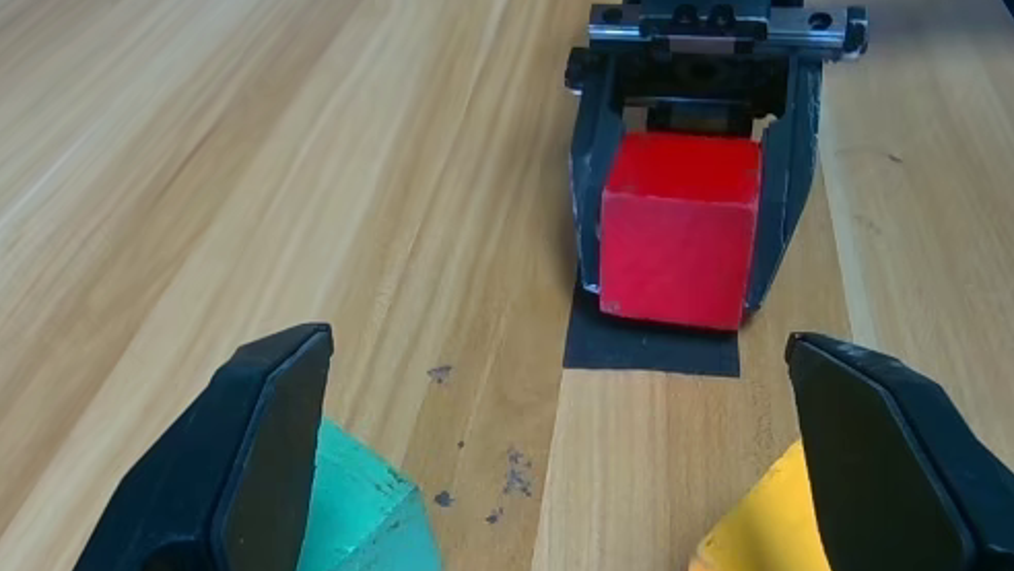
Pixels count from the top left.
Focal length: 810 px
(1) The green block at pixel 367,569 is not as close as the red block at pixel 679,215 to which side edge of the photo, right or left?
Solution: right
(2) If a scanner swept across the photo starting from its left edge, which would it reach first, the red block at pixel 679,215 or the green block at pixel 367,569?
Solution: the green block
